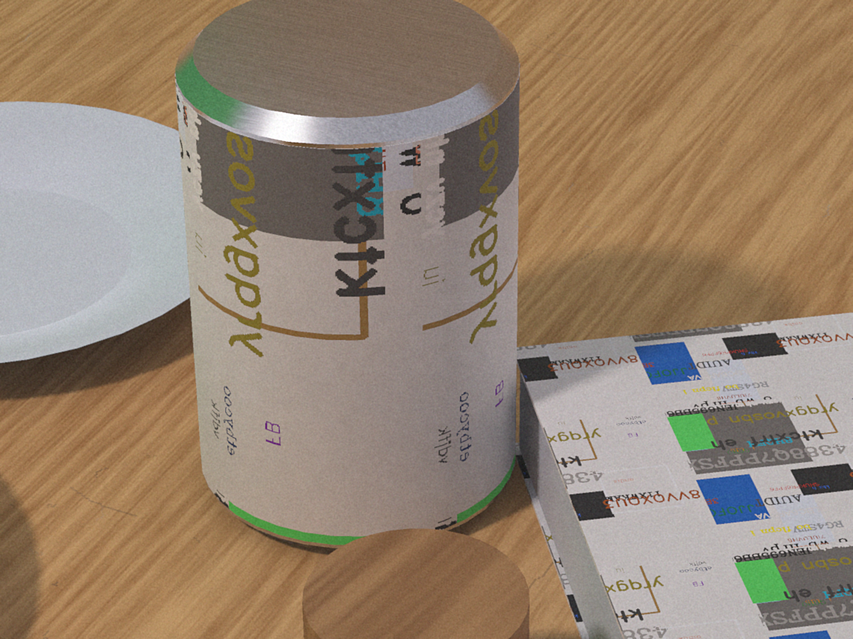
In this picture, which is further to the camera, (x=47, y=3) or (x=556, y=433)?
(x=47, y=3)

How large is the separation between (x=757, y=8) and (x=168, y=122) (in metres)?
0.20

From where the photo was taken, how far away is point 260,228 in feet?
1.75

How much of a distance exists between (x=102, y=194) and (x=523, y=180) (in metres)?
0.12

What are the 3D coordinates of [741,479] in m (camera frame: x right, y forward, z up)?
(0.068, 0.550, -0.035)

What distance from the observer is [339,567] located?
500 millimetres

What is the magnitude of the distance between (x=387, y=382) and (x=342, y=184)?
5.0cm

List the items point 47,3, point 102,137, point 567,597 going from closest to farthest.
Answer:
point 567,597 → point 102,137 → point 47,3

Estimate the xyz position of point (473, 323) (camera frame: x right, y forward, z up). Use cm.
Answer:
(1.0, 55.2, -0.1)

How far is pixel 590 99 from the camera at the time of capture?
767mm

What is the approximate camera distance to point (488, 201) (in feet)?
1.77

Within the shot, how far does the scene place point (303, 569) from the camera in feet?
1.87

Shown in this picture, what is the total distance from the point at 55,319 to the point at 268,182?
0.15m

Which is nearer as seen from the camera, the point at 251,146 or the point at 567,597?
the point at 251,146

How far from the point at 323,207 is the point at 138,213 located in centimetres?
18.1

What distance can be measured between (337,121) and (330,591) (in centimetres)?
9.6

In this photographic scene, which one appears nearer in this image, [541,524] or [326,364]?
[326,364]

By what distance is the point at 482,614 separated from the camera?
0.49 metres

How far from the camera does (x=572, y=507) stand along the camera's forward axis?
1.782 feet

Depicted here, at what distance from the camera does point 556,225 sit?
702 mm

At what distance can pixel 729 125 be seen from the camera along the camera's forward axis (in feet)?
2.46

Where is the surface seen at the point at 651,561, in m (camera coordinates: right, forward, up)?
(0.046, 0.525, -0.050)

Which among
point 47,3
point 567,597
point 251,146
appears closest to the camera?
point 251,146
